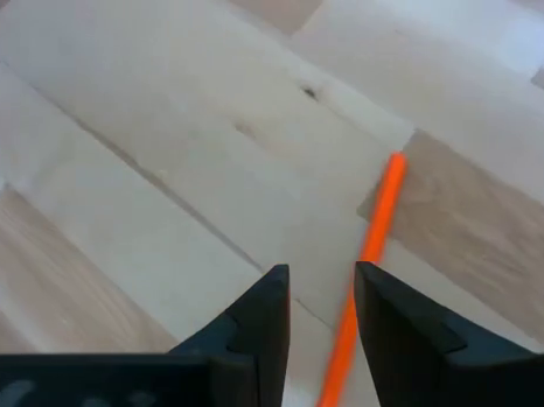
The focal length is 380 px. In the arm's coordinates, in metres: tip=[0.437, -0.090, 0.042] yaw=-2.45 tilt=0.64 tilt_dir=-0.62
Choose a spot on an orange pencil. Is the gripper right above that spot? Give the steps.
Orange pencil: at (340, 363)
Where the gripper would land: (332, 290)
Error right in the picture ≈ 0.003 m
Error up in the picture ≈ -0.028 m
Picture right, in the arm's axes = (cos(yaw), sin(yaw)) = (cos(-2.45), sin(-2.45)) = (-0.770, -0.638)
Picture up, in the arm's axes = (-sin(yaw), cos(yaw)) = (0.638, -0.770)
Move = error right * picture right + error up * picture up = 0.003 * (-0.770, -0.638) + (-0.028) * (0.638, -0.770) = (-0.020, 0.020) m
New position = tip + move = (0.437, -0.090) + (-0.020, 0.020) = (0.417, -0.070) m
Distance to move = sqrt((-0.020)^2 + 0.020^2) = 0.028 m
Lined up (within 0.02 m)? 0.028 >= 0.02, so no
